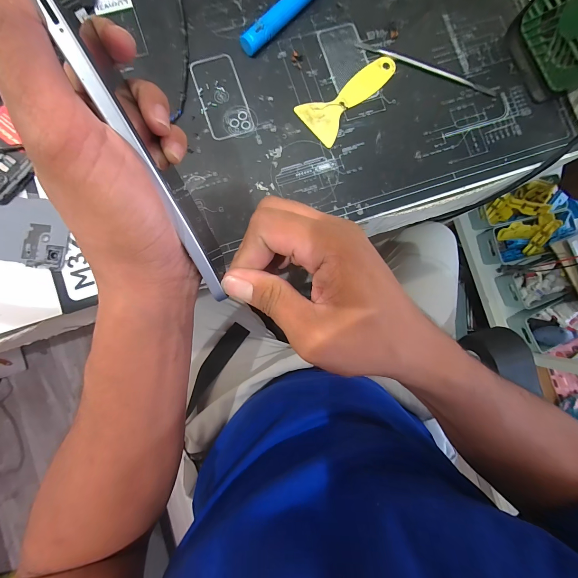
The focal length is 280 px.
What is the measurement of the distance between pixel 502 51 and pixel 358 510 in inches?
19.17

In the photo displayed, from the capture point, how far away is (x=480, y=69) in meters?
0.318

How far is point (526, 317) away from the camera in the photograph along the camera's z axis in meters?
0.735

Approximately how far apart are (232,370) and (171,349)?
0.286m

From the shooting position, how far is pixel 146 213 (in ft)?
0.373

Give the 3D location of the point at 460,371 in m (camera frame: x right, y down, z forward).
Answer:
(0.103, 0.050, 0.166)

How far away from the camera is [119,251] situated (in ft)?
0.391

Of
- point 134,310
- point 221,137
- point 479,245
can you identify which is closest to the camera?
point 134,310

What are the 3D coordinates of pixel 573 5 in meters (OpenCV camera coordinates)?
(0.267, -0.266, 0.259)

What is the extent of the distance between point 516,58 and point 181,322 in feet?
1.509

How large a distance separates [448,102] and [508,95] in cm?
7.2

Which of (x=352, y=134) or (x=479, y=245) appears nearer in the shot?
(x=352, y=134)

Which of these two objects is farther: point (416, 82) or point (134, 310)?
point (416, 82)

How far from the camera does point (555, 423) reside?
204 mm

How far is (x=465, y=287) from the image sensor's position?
990mm

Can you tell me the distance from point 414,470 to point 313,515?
10.1 cm

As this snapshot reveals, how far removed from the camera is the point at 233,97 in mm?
299

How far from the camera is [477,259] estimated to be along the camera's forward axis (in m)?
0.802

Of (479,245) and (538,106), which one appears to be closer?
(538,106)

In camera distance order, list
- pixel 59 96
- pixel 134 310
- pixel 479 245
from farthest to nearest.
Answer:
pixel 479 245
pixel 134 310
pixel 59 96

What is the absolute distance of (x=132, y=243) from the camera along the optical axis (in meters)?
0.118

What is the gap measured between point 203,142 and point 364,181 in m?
0.177

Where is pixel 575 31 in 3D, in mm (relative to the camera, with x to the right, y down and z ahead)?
(276, -248, 266)
